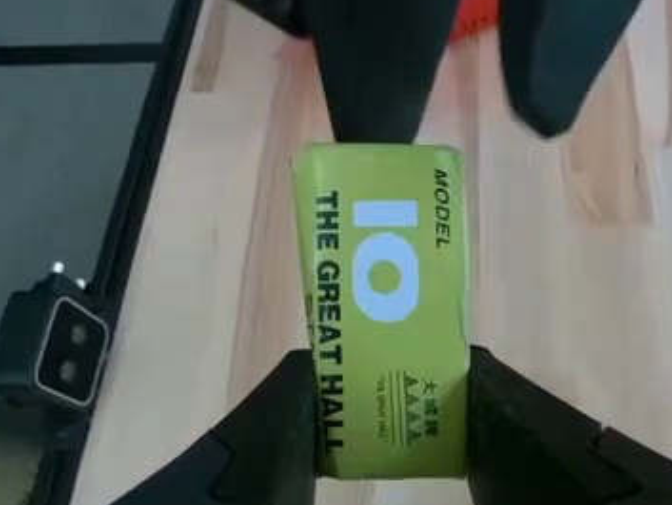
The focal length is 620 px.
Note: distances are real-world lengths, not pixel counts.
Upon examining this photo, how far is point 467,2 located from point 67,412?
0.309m

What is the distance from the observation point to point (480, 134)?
1.160 ft

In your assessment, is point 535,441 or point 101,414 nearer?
point 535,441

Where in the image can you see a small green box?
(381, 305)

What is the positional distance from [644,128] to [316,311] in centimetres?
31.2

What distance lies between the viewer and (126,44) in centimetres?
135.6

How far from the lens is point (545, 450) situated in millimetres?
71

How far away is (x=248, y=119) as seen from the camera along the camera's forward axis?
15.03 inches

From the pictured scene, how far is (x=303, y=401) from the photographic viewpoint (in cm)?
8.4

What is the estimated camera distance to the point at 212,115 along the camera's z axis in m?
0.387

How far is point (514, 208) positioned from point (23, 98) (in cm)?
126.8

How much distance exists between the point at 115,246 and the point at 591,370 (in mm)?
258

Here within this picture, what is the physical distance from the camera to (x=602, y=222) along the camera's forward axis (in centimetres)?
31.7

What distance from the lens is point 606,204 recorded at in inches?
12.65

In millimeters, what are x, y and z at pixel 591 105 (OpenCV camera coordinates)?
(144, -83, 352)

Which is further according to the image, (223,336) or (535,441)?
(223,336)

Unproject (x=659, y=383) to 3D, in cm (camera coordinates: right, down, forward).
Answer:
(14.7, 6.0, 27.5)

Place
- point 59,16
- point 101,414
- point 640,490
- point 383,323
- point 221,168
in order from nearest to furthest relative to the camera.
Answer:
point 640,490 → point 383,323 → point 101,414 → point 221,168 → point 59,16
